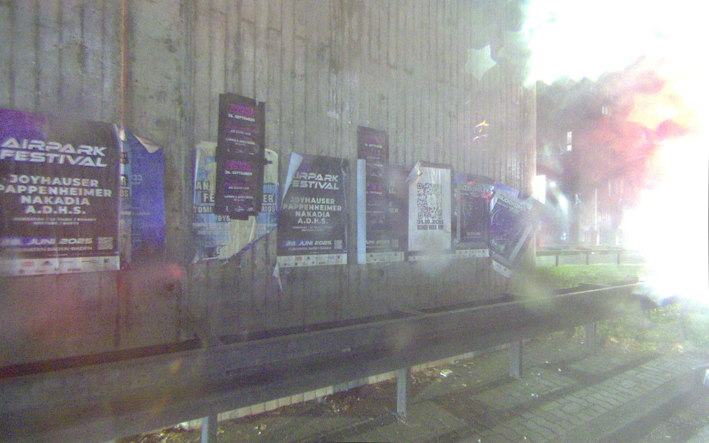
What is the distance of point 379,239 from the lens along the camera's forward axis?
126 inches

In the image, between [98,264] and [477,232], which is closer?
[98,264]

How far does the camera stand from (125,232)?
7.29 ft

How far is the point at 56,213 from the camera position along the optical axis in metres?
2.00

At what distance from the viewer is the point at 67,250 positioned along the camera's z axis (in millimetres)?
2037

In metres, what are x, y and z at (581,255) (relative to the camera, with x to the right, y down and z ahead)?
(7.97, 1.08, 12.92)

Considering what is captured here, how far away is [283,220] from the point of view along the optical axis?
8.87 ft

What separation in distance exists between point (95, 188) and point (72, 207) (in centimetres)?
15

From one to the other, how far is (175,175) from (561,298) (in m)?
6.56

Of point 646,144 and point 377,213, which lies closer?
point 377,213

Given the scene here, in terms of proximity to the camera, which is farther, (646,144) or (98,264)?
(646,144)

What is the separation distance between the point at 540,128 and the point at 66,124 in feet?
14.1

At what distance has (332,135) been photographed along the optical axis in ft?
9.67

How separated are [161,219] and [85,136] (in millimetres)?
597

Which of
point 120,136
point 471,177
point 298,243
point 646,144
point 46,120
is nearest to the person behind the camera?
point 46,120

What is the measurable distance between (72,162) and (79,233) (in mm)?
389

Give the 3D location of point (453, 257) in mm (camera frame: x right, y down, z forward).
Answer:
(980, 322, 3710)

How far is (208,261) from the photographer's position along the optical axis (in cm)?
243

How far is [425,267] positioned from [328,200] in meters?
1.22

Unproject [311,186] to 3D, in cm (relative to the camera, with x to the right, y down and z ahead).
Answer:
(-36, -29, 285)

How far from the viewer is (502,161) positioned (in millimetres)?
4117

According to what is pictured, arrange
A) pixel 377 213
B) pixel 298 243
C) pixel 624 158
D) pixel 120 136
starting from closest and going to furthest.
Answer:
pixel 120 136
pixel 298 243
pixel 377 213
pixel 624 158

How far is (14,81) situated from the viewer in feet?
6.28
